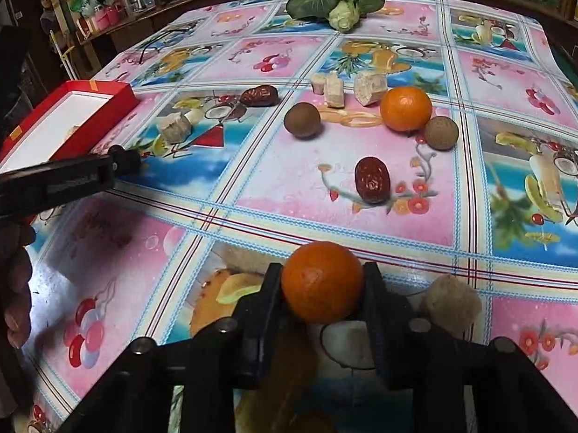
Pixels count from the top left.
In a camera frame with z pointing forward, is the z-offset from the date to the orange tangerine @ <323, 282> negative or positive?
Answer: negative
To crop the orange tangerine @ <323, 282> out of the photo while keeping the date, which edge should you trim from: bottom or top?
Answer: bottom
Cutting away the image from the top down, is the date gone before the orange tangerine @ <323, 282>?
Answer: yes
